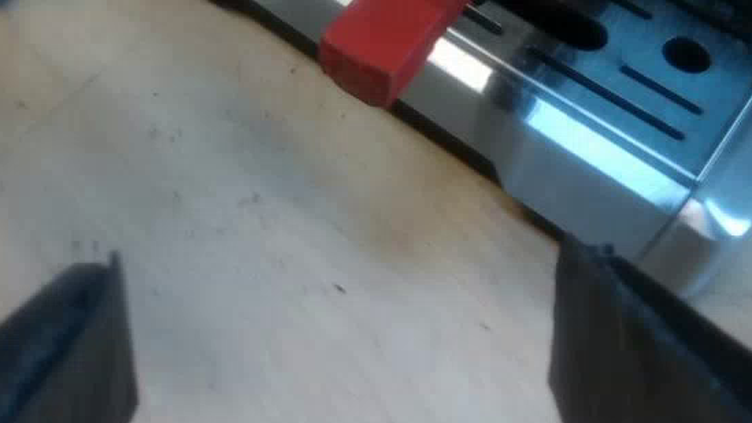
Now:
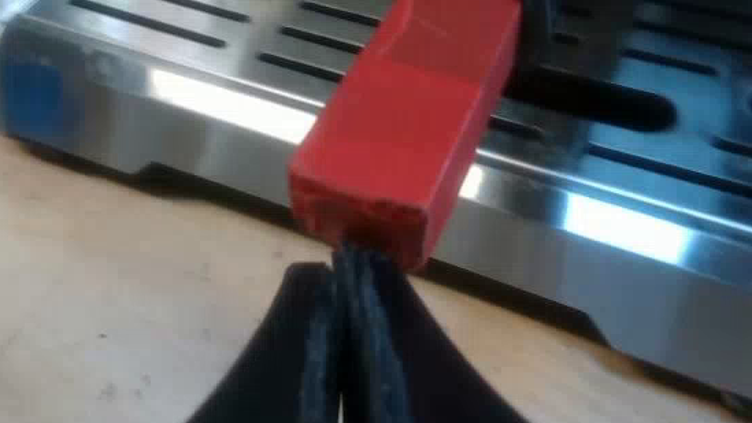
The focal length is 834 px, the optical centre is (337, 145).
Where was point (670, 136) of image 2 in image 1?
[593, 55]
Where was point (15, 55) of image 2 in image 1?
out of view
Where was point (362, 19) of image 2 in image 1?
out of view
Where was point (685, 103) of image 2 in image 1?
[616, 34]
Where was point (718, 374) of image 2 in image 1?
[567, 225]
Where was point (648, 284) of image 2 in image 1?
[537, 152]
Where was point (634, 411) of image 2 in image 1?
[508, 238]
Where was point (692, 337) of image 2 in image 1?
[556, 195]
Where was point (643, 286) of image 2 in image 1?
[533, 153]
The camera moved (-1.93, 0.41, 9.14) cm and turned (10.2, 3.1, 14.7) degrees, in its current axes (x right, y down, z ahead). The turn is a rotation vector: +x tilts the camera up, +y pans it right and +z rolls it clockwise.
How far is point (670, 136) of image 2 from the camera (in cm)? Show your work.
Match in image 1: (593, 55)
Lens distortion: small
Without the rotation = (593, 55) rotated by (-10.2, -3.1, -14.7) degrees = (531, 148)
Shift in x = 531 − 670 = -139 px
Pixels from centre = 531 − 337 = 194 px
Depth = (focal length × move right − pixels from centre × move ahead) / shift = (834 × (-1.93) − 194 × 9.14) / (-139) = (-1609.62 − 1773.16) / (-139) = -3382.78 / (-139) = 24.3 cm
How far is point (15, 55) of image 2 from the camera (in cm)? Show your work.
Match in image 1: out of view, so can't triangulate
Depth by eye ≈ 29.5 cm
